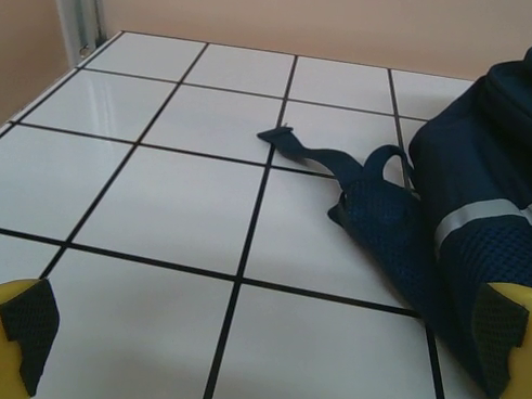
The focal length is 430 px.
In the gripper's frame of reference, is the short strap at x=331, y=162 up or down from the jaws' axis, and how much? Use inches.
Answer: Down 2.5 in
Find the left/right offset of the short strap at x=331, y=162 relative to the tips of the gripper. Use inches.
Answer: Right 1.8 in
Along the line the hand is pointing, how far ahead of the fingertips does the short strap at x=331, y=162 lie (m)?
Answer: Roughly 0.185 m
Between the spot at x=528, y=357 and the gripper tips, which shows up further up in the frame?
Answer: The gripper tips
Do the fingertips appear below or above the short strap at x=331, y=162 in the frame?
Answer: Below
